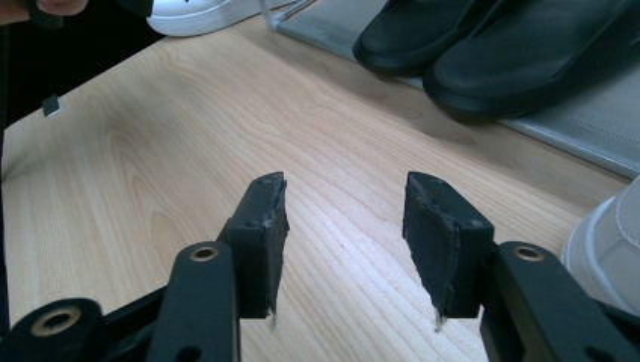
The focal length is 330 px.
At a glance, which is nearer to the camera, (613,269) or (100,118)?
(613,269)

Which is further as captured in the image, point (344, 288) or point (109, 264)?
point (109, 264)

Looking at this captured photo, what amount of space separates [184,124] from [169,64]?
150 mm

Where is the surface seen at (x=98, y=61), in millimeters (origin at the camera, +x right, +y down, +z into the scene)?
(-339, -185, 502)

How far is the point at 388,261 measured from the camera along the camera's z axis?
20.8 cm

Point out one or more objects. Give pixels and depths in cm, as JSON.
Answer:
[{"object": "slippers", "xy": [485, 46], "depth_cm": 25.9}]

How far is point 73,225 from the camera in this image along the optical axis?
29.6 cm

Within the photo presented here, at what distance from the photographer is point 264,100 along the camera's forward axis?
0.343 metres

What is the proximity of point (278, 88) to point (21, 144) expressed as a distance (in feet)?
1.106

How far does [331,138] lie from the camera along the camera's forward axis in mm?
287

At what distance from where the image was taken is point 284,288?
213mm

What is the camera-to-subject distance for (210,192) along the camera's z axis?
0.280 metres

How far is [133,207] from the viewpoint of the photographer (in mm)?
292

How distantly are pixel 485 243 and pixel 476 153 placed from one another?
0.190 m

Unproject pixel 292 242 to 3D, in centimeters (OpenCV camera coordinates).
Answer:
(-1.9, 4.4, 23.3)

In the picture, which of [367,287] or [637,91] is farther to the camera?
[637,91]

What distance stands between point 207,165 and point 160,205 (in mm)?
53

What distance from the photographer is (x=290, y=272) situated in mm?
219
